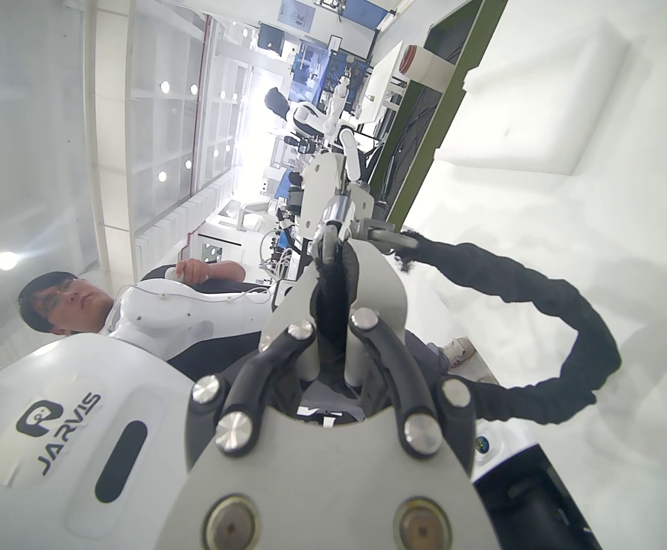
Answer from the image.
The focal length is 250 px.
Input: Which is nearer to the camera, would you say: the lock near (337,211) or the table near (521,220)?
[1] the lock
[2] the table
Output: 1
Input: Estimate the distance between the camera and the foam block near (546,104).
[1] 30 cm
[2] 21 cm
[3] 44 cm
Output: 1
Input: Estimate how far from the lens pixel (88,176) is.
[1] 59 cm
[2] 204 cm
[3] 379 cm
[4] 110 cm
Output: 3
